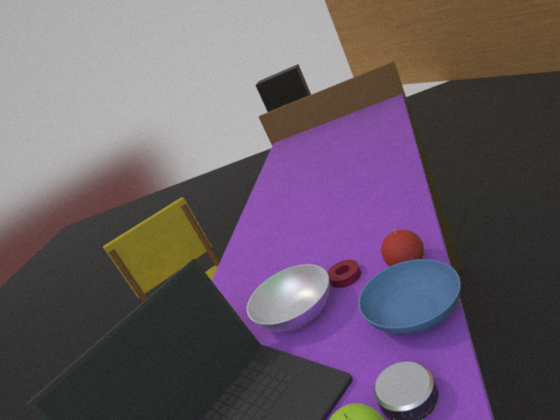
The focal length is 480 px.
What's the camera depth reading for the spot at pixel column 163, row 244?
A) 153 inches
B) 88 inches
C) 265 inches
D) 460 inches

B) 88 inches

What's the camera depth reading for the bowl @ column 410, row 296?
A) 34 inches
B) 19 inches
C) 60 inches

A) 34 inches

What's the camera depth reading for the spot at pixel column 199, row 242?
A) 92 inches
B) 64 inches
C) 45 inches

A) 92 inches

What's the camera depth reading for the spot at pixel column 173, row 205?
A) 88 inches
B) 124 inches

A) 88 inches

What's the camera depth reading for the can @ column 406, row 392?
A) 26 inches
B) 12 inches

A) 26 inches

